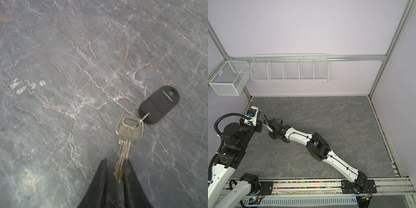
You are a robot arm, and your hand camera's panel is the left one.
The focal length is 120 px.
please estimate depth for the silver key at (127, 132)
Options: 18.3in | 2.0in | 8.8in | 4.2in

4.2in

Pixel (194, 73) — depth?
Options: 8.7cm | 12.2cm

12.2cm

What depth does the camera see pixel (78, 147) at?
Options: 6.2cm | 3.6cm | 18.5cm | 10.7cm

10.7cm

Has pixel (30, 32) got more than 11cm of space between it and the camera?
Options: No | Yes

Yes

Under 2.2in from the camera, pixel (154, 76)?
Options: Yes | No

No

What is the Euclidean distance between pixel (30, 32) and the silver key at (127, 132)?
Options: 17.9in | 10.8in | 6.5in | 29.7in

6.5in

